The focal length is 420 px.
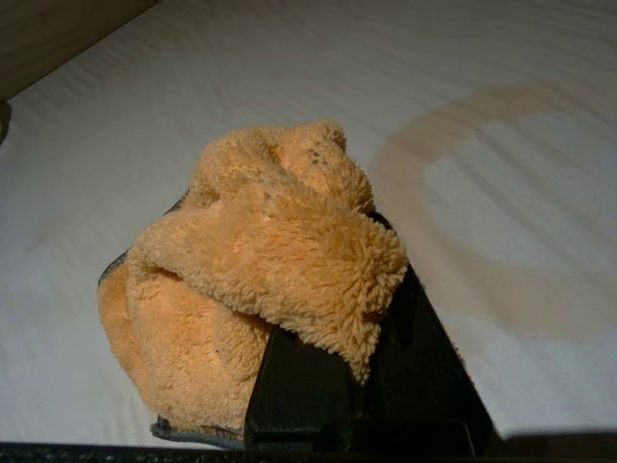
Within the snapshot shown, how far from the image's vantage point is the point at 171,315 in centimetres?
11.5

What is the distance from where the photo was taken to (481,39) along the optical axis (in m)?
0.247

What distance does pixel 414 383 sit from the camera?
74 millimetres

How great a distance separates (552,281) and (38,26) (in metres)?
0.419

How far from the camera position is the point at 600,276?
160 millimetres

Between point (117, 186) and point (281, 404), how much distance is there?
0.765ft

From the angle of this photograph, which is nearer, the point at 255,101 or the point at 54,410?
the point at 54,410

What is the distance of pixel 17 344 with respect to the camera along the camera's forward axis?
220mm

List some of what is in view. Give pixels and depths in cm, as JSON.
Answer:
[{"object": "orange-yellow fluffy cloth", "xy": [253, 256], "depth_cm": 8.7}]

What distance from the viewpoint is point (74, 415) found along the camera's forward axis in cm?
18.9

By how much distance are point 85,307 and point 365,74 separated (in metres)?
0.209

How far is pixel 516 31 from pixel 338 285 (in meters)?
0.234

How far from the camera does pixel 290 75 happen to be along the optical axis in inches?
10.92

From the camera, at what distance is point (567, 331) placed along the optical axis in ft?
0.502

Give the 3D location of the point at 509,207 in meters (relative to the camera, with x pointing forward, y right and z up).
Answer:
(0.186, 0.089, 0.011)

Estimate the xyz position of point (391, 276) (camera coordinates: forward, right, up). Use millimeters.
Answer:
(86, 17, -9)

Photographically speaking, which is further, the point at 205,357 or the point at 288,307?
the point at 205,357

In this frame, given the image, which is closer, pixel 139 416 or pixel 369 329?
pixel 369 329
